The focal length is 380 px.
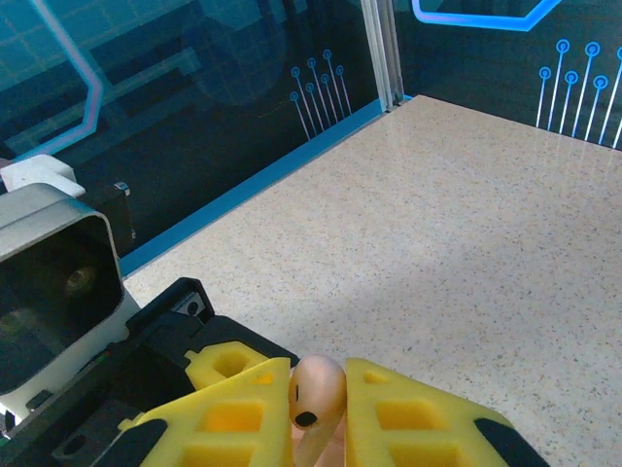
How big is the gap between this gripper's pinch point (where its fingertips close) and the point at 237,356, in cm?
4.9

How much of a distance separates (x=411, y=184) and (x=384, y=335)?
262 mm

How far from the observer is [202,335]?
13.7cm

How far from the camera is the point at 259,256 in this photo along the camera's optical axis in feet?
1.862

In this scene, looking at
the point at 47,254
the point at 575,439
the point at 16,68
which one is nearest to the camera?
the point at 47,254

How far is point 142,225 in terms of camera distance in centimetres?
68.3

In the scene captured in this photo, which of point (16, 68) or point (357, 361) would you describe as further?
point (16, 68)

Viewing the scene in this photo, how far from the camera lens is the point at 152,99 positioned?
59.6 centimetres

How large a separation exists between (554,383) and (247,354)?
12.82 inches

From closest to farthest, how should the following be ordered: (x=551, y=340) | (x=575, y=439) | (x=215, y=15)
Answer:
(x=575, y=439), (x=551, y=340), (x=215, y=15)

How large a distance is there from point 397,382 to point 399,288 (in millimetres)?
390

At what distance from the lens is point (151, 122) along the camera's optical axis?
2.001 feet

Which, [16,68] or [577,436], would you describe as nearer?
[577,436]

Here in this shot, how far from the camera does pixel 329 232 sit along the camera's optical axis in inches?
22.02

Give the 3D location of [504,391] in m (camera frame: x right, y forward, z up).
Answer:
(0.175, 0.343, -0.140)

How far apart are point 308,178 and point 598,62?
1.423 ft

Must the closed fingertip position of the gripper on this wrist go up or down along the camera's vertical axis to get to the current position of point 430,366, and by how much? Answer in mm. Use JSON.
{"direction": "down", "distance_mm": 94}

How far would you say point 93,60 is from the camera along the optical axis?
1.746ft

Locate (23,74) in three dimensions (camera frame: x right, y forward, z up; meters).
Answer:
(-0.383, 0.499, 0.216)

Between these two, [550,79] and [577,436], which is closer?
[577,436]

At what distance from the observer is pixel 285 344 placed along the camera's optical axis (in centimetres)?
44.5

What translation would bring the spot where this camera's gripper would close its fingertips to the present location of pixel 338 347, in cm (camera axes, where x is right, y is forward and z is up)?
(2.8, 33.0, -8.8)

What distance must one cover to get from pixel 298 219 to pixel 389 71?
39.9 centimetres

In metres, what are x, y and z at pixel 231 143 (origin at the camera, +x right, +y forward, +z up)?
(-0.149, 0.701, 0.173)

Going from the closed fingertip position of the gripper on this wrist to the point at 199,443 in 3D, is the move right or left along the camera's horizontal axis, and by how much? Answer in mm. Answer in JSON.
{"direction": "left", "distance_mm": 19}

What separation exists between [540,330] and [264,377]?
379 mm

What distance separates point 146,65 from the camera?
22.43 inches
